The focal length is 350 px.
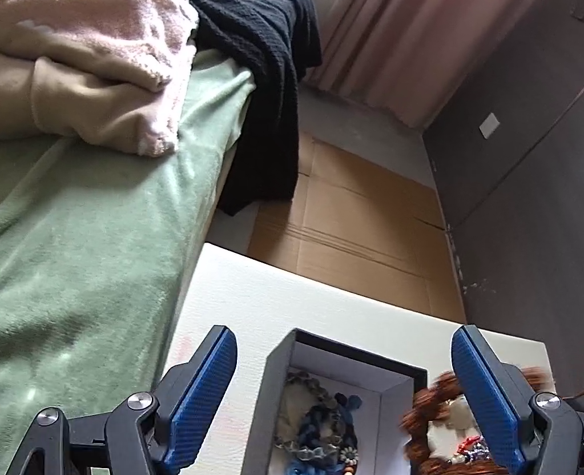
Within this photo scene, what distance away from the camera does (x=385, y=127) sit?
151.2 cm

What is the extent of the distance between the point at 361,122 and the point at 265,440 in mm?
1471

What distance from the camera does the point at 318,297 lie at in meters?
0.30

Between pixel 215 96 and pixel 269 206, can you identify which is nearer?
pixel 215 96

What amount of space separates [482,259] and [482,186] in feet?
0.91

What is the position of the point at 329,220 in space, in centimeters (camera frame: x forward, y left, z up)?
(102.9, -10.9, 4.9)

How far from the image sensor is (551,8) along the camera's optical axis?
33.40 inches

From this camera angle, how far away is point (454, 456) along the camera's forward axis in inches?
9.32

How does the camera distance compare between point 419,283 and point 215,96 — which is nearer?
point 215,96

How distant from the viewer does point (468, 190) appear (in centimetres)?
115.3

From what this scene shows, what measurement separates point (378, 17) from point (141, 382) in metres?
1.44

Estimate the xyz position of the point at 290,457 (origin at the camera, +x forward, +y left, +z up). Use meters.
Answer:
(0.198, 0.006, -0.143)

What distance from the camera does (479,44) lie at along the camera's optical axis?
1.16 metres

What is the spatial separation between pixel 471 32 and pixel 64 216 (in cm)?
150.2

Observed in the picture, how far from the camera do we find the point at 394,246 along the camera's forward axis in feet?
3.48

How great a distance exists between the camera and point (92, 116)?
0.27m

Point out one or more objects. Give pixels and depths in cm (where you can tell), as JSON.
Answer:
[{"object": "black jewelry box", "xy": [260, 417]}, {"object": "pink blanket", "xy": [54, 33]}, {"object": "green sheet", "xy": [14, 273]}, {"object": "black garment", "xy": [260, 56], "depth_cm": 52.0}, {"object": "white table", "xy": [248, 296], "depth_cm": 27.5}]

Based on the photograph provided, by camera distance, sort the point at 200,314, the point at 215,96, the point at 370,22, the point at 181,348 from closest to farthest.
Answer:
the point at 181,348
the point at 200,314
the point at 215,96
the point at 370,22
